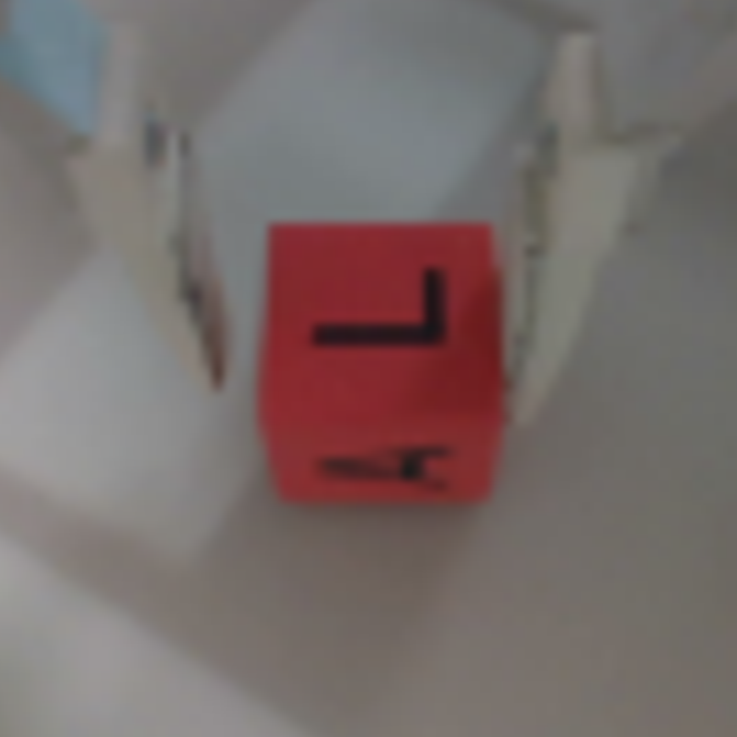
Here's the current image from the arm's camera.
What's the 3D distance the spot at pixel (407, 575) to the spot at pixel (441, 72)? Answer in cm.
I get 11.0 cm.
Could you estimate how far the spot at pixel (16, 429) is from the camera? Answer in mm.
The camera is 211 mm from the spot at pixel (16, 429).
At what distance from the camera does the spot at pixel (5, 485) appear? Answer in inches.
8.1 in.
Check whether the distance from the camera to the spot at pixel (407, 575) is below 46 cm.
yes
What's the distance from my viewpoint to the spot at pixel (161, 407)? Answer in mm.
Its depth is about 213 mm.
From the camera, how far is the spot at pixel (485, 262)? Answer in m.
Depth: 0.197 m.
